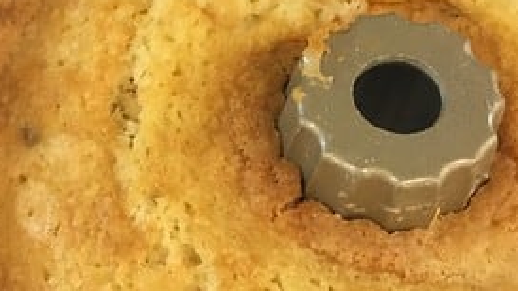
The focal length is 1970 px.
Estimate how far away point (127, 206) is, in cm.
48.5
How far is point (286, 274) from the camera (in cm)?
47.7
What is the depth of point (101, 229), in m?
0.483
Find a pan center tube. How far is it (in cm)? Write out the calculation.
Pixel: (392, 121)
Endpoints: (278, 121), (500, 121)
Size in the image = 500 - 278 = 222 px
True size ~ 5.3 cm
Distance = focal length * true size / size in the image = 1970 * 5.3 / 222 = 47.0 cm
